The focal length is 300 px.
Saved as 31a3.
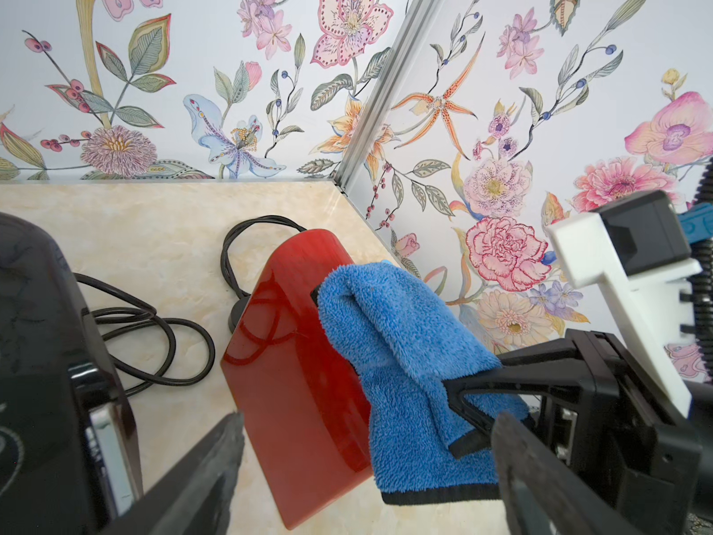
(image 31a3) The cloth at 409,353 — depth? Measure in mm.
It's 165 mm away.
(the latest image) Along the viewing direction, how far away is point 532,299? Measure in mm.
Roughly 552 mm.
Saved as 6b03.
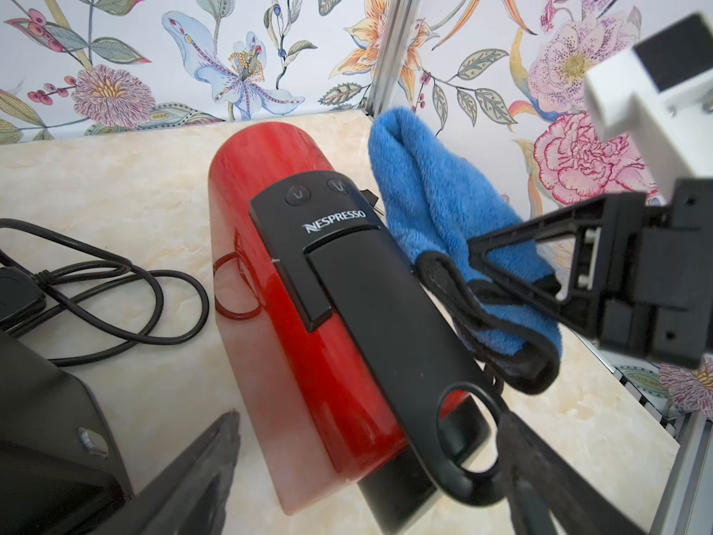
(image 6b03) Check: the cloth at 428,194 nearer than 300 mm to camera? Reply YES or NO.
YES
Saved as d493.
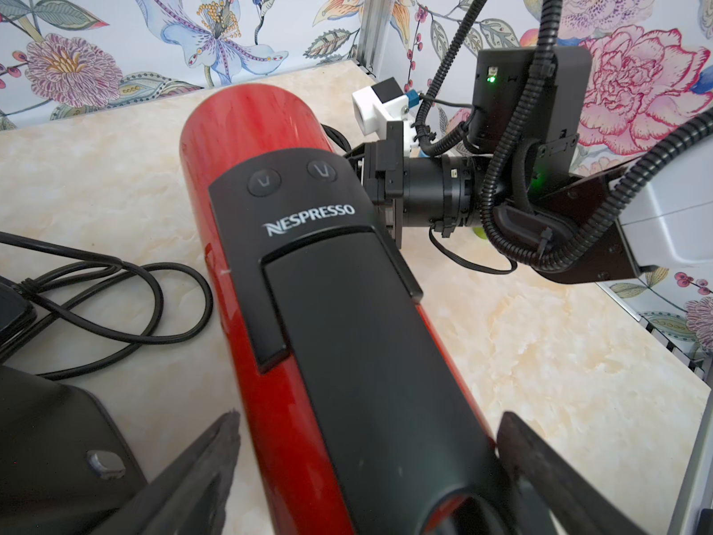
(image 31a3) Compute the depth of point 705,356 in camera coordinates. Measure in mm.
Depth: 129 mm.
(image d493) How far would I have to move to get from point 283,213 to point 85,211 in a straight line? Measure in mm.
It comes to 327 mm.
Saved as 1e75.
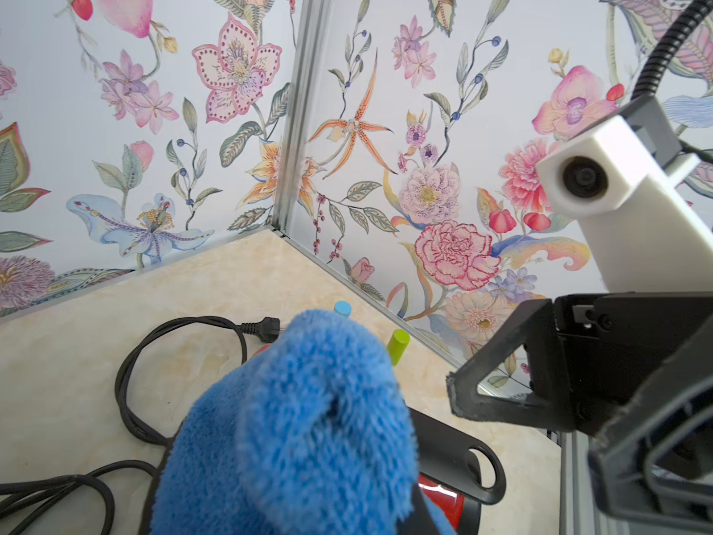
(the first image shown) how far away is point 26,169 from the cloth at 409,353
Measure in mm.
554 mm
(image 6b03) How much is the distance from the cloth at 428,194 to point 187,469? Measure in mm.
My estimate is 163 mm.
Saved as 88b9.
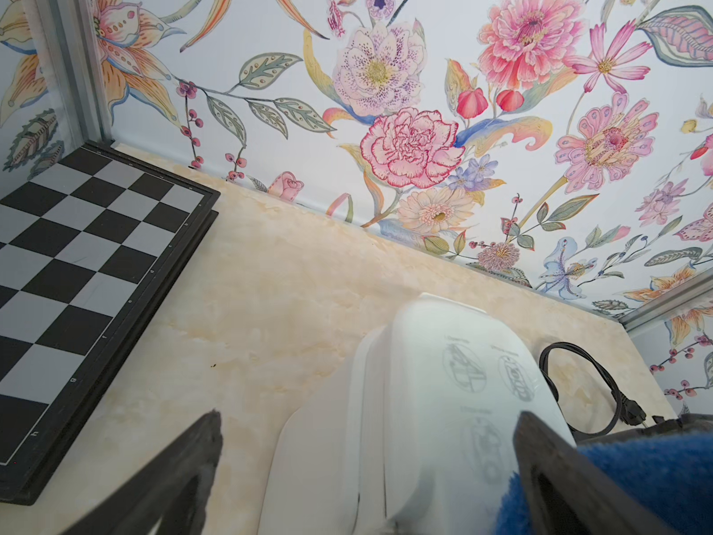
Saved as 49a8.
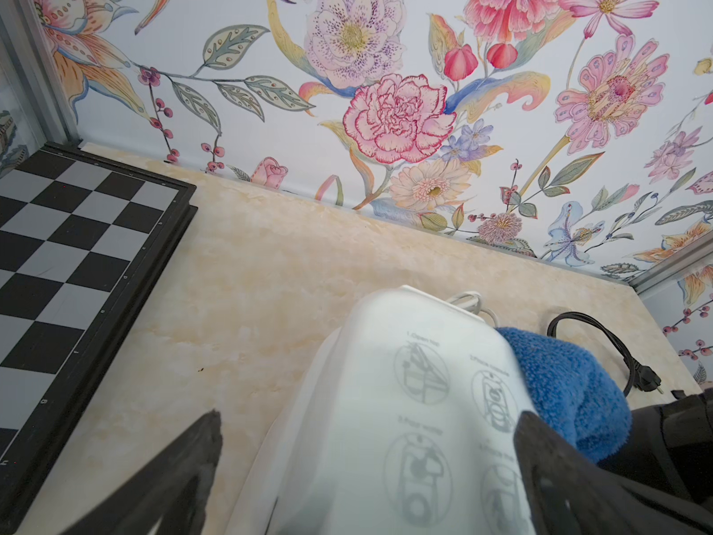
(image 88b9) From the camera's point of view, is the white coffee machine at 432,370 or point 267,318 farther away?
It would be point 267,318.
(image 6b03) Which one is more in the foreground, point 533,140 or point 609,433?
Point 609,433, by the look of it.
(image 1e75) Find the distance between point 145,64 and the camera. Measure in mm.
406 mm.
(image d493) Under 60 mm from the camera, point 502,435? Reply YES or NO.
NO
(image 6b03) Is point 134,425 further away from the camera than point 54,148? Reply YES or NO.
NO
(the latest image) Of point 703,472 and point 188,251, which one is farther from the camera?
I think point 188,251.
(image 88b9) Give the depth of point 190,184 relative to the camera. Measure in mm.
That's 393 mm.
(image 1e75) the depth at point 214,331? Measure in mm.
About 475 mm.
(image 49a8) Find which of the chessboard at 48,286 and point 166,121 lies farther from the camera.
My answer is point 166,121.
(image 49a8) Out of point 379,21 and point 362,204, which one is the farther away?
Point 362,204 sits farther back.
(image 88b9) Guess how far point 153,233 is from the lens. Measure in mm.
About 338 mm.
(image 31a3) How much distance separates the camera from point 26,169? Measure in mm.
Close to 415 mm.
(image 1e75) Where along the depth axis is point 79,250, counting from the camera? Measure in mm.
I'd estimate 458 mm.
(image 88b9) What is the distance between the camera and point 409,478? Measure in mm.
105 mm, roughly.
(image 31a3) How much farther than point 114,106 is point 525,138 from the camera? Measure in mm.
92 mm behind.
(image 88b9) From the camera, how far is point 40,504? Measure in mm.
227 mm or so.
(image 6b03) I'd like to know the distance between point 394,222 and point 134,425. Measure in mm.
About 256 mm.
